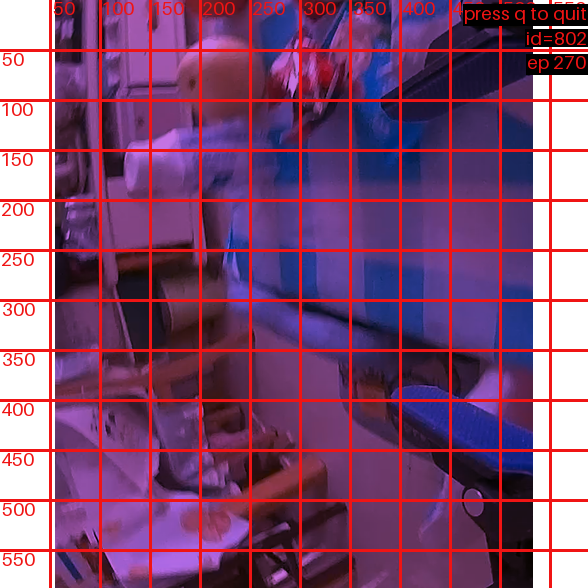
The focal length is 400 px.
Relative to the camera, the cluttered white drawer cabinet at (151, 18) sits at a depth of 108.4 cm.
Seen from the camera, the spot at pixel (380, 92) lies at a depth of 21.7 cm.
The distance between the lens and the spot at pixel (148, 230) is 126.7 cm.
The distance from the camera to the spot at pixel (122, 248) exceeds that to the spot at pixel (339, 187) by 92.4 cm.
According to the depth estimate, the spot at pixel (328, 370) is 115.0 cm from the camera.
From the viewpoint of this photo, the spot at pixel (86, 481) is 104.9 cm away.
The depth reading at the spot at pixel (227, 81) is 31.3 cm.
